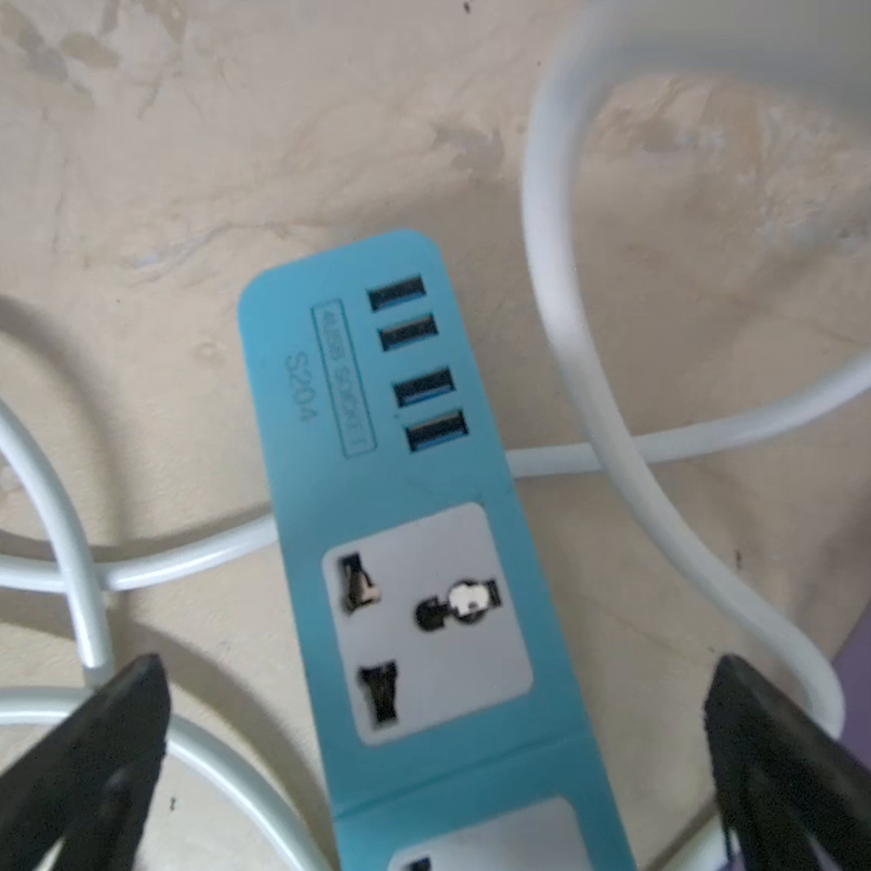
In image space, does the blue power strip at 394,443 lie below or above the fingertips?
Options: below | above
above
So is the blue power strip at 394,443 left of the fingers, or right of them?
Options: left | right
left
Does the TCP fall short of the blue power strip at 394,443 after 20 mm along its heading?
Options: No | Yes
Yes
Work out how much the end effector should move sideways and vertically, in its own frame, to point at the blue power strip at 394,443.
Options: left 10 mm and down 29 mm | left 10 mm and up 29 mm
left 10 mm and up 29 mm
